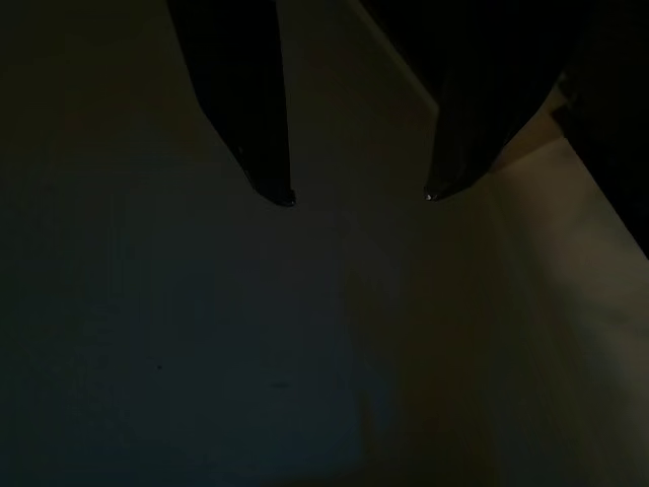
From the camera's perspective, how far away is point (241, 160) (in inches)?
3.33

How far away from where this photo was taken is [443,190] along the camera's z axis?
99 mm
